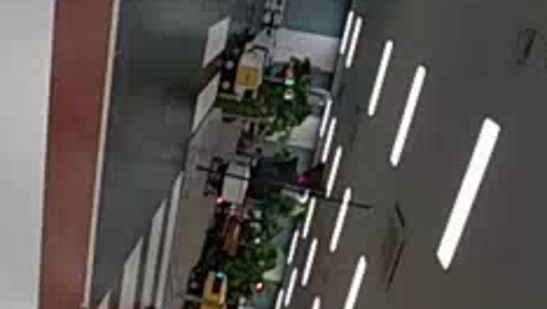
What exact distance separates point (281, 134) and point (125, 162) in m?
5.74

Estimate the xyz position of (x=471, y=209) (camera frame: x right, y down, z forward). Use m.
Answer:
(1.501, 0.417, 4.235)

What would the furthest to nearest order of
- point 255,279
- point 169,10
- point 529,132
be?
point 255,279
point 169,10
point 529,132

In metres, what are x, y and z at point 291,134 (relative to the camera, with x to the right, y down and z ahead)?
(0.290, -0.380, 9.586)

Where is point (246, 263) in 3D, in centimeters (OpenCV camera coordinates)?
(-49.4, 187.4, 890.1)

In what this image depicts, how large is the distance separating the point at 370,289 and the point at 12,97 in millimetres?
6170

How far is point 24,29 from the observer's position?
439mm

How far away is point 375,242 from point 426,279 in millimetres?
1690

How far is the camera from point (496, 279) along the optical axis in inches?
143.63

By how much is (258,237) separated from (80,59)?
22.084ft

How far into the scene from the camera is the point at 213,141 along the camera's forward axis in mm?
8225

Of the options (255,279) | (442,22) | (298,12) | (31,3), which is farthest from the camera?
(298,12)

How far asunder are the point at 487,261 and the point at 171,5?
308.2 cm

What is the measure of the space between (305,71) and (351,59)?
111.1 cm

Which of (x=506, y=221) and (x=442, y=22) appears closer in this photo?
(x=506, y=221)

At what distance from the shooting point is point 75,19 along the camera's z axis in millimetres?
2498

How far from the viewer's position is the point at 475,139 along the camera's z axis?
14.515 ft

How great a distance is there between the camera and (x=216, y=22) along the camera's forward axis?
21.311ft

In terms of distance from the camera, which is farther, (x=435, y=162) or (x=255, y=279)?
(x=255, y=279)

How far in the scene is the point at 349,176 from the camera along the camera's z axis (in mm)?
8722

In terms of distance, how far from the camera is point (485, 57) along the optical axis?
15.118 ft

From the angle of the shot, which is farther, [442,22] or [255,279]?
[255,279]

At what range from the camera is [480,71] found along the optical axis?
15.143 ft
